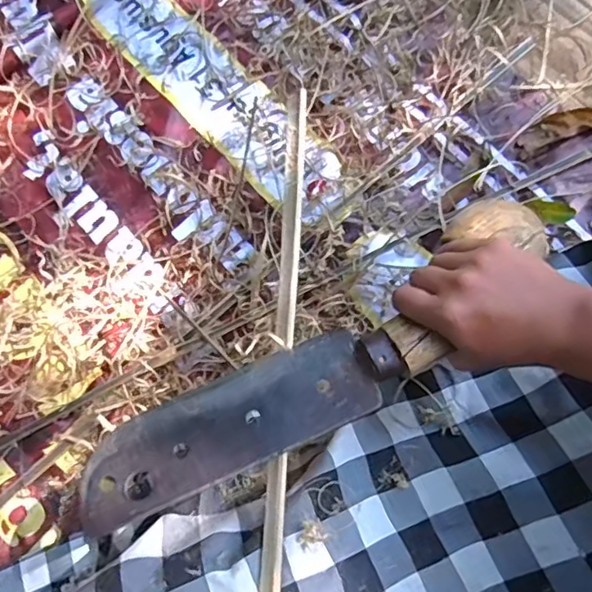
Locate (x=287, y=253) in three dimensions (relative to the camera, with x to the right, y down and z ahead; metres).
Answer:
(-0.007, -0.032, 0.435)

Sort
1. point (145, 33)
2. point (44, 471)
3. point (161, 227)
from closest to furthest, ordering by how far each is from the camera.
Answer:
point (44, 471)
point (161, 227)
point (145, 33)

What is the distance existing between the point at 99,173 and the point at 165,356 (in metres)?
0.254

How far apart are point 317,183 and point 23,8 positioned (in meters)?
0.475

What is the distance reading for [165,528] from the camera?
1.358 feet

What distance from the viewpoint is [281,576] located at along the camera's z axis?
37.5 cm

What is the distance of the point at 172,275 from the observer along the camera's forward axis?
64.3cm

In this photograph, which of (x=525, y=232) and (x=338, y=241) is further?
(x=338, y=241)

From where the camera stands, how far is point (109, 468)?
385 mm

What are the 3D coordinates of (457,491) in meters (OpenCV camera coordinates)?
(0.124, 0.149, 0.435)

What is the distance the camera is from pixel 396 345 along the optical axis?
384mm

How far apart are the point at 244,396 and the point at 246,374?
0.017m

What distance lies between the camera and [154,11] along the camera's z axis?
2.445 feet

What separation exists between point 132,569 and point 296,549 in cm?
11.5

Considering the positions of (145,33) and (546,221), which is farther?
(145,33)

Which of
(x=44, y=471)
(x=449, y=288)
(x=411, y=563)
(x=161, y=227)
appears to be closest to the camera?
(x=449, y=288)

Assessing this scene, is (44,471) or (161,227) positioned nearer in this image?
(44,471)

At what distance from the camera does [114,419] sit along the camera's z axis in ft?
1.960

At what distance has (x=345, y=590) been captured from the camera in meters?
0.382

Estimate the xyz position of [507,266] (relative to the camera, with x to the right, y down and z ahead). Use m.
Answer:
(0.137, -0.019, 0.367)

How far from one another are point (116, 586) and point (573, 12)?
0.796m

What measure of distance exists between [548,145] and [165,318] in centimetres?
47.7

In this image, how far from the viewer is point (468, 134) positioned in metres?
0.670
